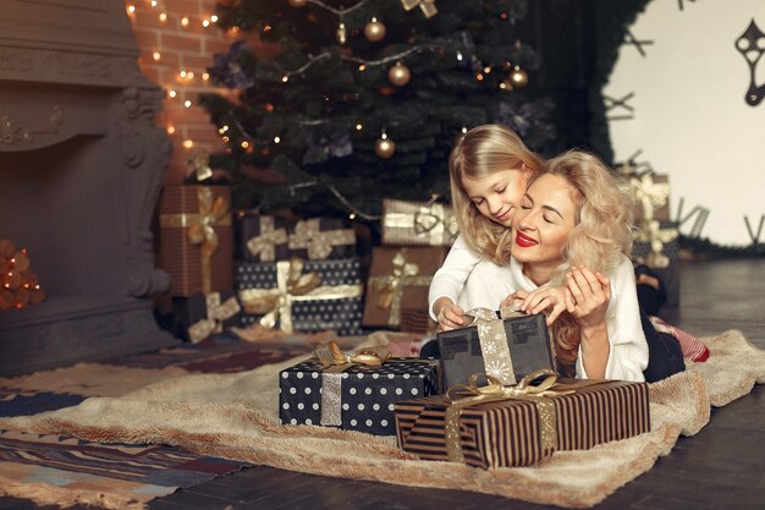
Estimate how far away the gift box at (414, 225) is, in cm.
537.9
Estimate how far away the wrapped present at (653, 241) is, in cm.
602.7
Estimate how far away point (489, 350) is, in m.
2.859
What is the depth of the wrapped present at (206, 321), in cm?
533.6
